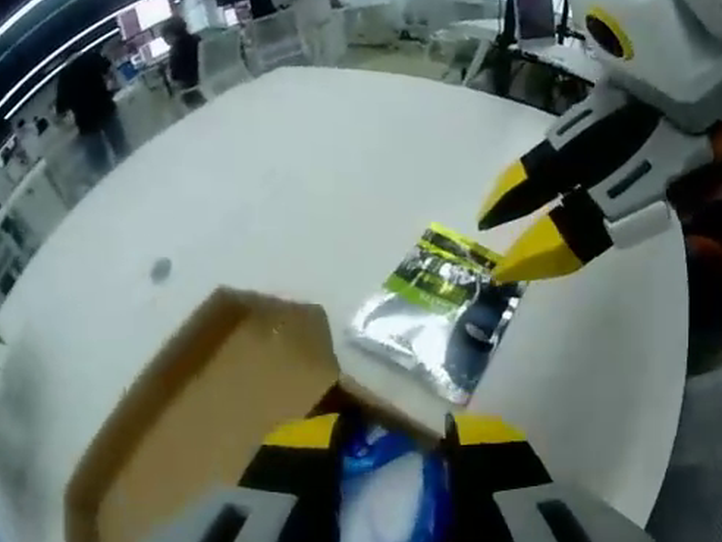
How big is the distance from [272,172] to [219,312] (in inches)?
10.33

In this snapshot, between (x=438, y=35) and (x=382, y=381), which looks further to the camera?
(x=438, y=35)

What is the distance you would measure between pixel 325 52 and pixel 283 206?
12.063ft

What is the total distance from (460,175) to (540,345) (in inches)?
9.86

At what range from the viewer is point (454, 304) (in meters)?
0.271

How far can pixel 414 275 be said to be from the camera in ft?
0.975

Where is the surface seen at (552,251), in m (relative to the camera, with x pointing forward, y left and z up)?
(0.120, -0.085, 0.009)

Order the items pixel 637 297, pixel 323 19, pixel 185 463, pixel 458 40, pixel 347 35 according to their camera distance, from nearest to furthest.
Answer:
1. pixel 185 463
2. pixel 637 297
3. pixel 458 40
4. pixel 323 19
5. pixel 347 35

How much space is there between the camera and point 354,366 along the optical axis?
9.80 inches

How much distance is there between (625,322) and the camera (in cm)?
22.8

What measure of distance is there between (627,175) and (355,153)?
1.306 feet

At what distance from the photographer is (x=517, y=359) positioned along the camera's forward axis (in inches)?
9.07

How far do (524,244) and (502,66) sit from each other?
85.1 cm

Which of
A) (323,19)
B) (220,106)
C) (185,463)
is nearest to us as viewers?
(185,463)

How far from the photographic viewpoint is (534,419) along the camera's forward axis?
19.7 centimetres

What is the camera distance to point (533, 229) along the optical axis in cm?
13.1

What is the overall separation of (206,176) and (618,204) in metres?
0.550

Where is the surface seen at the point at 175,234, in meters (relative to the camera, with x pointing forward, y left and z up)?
(0.390, 0.271, 0.054)

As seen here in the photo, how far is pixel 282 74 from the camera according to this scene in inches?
32.61

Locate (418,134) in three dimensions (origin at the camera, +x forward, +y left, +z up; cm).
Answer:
(46.6, -9.0, 22.3)

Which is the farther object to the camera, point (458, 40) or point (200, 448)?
point (458, 40)

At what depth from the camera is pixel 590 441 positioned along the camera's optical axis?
0.566 feet
